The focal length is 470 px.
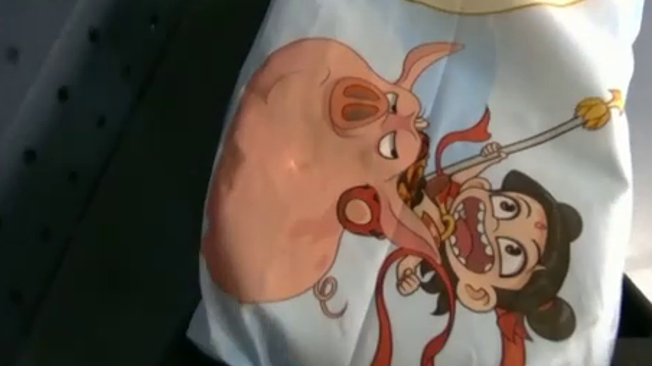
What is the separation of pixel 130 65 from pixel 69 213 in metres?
0.065

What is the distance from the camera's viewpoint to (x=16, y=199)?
17.3cm

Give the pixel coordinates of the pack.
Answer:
(416, 193)

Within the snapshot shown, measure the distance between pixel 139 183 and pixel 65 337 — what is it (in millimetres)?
70

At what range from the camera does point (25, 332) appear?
0.195m

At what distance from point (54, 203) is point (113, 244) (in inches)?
1.15

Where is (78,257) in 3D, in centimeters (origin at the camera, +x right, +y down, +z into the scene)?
(-10.3, 3.2, 20.6)

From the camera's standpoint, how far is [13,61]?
158mm

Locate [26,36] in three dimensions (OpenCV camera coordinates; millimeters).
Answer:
(-93, -45, 160)

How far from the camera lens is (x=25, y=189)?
0.175 metres

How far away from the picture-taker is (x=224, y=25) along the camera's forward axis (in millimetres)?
227

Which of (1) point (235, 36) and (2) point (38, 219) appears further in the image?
(1) point (235, 36)

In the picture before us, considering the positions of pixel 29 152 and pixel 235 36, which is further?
pixel 235 36

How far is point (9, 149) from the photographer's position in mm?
165

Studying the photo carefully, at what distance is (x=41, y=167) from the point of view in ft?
0.587

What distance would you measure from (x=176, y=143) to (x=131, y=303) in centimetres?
7.1

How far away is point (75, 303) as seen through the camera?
0.667ft
